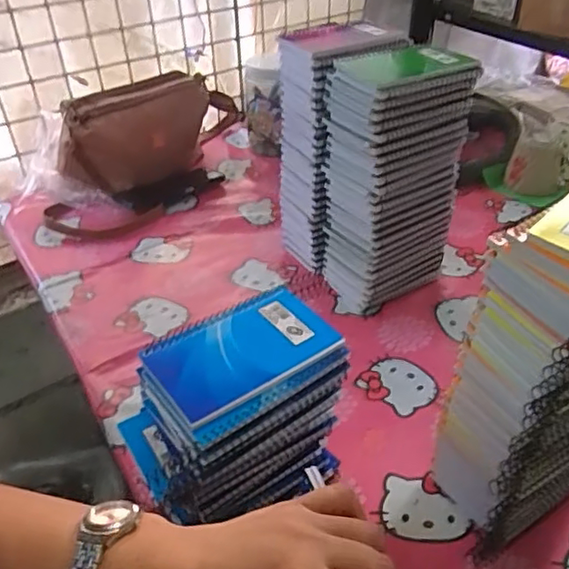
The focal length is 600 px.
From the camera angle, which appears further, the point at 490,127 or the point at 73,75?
the point at 490,127

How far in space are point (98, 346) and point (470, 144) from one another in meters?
0.778

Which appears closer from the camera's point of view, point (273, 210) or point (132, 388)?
point (132, 388)

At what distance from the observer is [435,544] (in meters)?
0.496

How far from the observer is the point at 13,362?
1161 mm

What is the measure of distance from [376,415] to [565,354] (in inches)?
11.66

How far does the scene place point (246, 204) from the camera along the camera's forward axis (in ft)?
3.131

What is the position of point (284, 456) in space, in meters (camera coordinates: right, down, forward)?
(0.000, 0.139, 0.476)

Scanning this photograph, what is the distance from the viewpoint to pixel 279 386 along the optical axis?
42.0cm

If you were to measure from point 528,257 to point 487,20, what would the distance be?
3.159 ft

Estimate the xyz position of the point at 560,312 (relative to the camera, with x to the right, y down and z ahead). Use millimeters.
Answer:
(169, 17, 357)

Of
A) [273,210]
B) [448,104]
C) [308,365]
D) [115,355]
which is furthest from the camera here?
[273,210]

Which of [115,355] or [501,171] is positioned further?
[501,171]

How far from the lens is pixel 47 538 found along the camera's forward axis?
1.036 feet

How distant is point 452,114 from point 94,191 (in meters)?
0.560

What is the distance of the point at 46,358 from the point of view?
1.186m

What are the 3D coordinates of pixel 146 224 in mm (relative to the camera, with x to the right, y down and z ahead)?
(-208, -89, 912)

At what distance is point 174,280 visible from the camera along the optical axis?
0.816 metres

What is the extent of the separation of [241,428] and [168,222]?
0.562 m

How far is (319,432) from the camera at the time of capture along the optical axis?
1.613 feet

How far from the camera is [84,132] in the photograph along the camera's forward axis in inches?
35.12

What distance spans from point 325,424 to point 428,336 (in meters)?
0.251

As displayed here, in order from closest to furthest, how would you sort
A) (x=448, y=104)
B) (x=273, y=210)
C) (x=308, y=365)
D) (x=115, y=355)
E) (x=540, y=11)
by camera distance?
(x=308, y=365)
(x=448, y=104)
(x=115, y=355)
(x=273, y=210)
(x=540, y=11)
